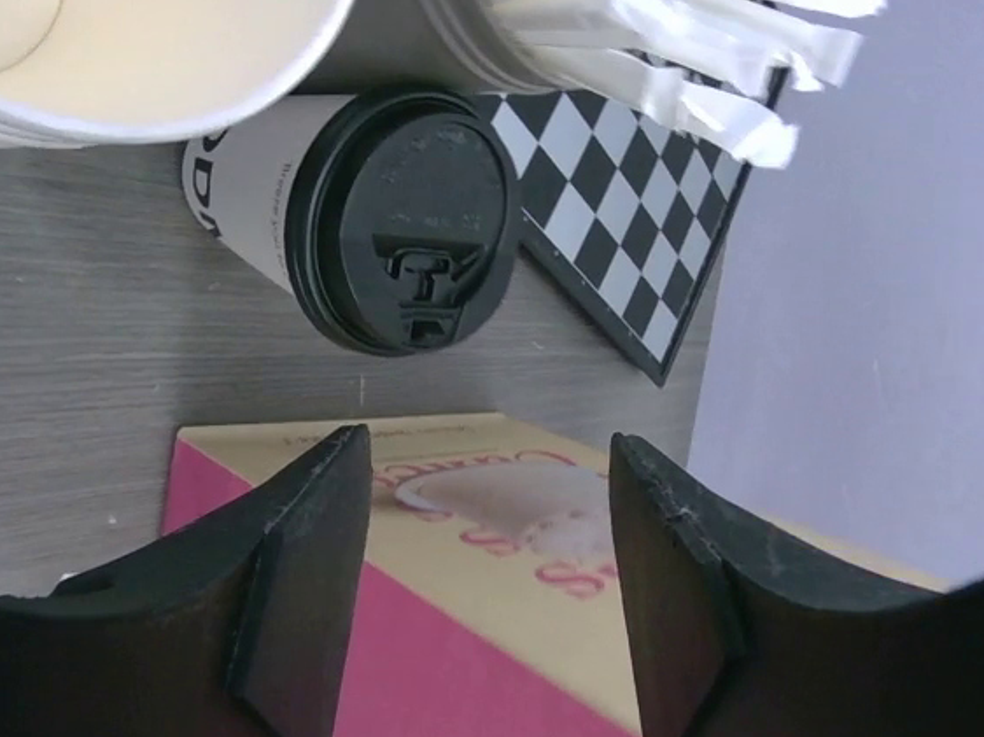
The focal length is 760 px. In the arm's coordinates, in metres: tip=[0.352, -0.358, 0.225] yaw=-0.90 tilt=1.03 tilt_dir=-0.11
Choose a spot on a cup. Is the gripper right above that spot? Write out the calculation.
Cup: at (354, 191)
Spot straight below the gripper: (70, 328)
Error right in the picture ≈ 0.035 m
Error up in the picture ≈ 0.049 m
Picture right, in the arm's axes = (cos(yaw), sin(yaw)) = (cos(-0.90), sin(-0.90)) = (0.622, -0.783)
Picture up, in the arm's axes = (-sin(yaw), cos(yaw)) = (0.783, 0.622)
Move = error right × picture right + error up × picture up = 0.035 × (0.622, -0.783) + 0.049 × (0.783, 0.622) = (0.060, 0.003) m
Target = tip + move = (0.352, -0.358) + (0.060, 0.003) = (0.412, -0.355) m
Length of the move = √(0.060² + 0.003²) = 0.060 m
Lined up (within 0.02 m)? 0.060 ≥ 0.02, so no
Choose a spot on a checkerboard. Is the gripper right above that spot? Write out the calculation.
Checkerboard: at (632, 188)
Spot straight below the gripper: (70, 328)
Error right in the picture ≈ 0.340 m
Error up in the picture ≈ 0.051 m
Picture right, in the arm's axes = (cos(yaw), sin(yaw)) = (cos(-0.90), sin(-0.90)) = (0.622, -0.783)
Picture up, in the arm's axes = (-sin(yaw), cos(yaw)) = (0.783, 0.622)
Move = error right × picture right + error up × picture up = 0.340 × (0.622, -0.783) + 0.051 × (0.783, 0.622) = (0.251, -0.234) m
Target = tip + move = (0.352, -0.358) + (0.251, -0.234) = (0.603, -0.592) m
Length of the move = √(0.251² + (-0.234)²) = 0.343 m
Lined up (within 0.02 m)? 0.343 ≥ 0.02, so no
